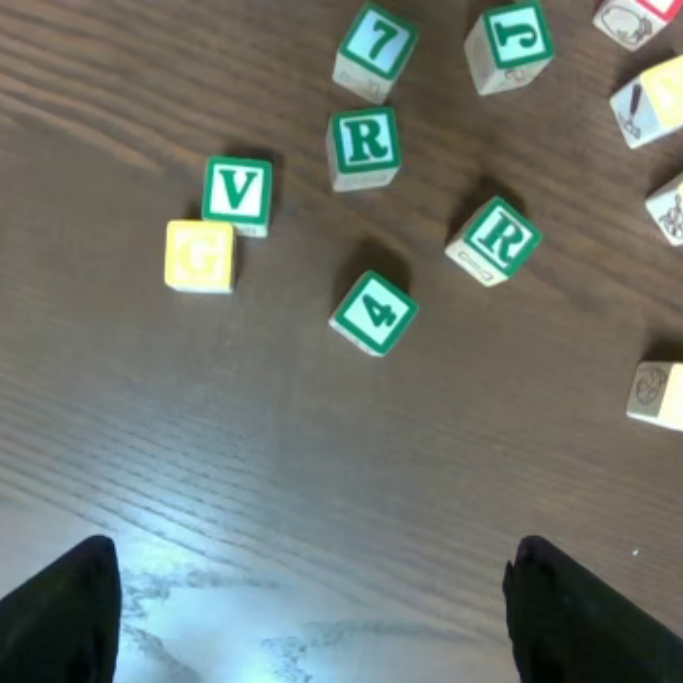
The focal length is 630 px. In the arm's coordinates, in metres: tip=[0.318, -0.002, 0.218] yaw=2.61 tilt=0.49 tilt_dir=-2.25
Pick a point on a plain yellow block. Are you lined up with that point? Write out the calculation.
Plain yellow block: at (198, 239)
Spot straight below the gripper: (273, 430)
Error right in the picture ≈ -0.035 m
Error up in the picture ≈ 0.091 m
Picture right, in the arm's axes = (cos(yaw), sin(yaw)) = (cos(2.61), sin(2.61)) = (-0.862, 0.507)
Picture up, in the arm's axes = (-sin(yaw), cos(yaw)) = (-0.507, -0.862)
Move = error right × picture right + error up × picture up = -0.035 × (-0.862, 0.507) + 0.091 × (-0.507, -0.862) = (-0.016, -0.096) m
New position = tip + move = (0.318, -0.002) + (-0.016, -0.096) = (0.302, -0.098) m
Length of the move = √((-0.016)² + (-0.096)²) = 0.097 m
Lined up (within 0.02 m)? 0.097 ≥ 0.02, so no
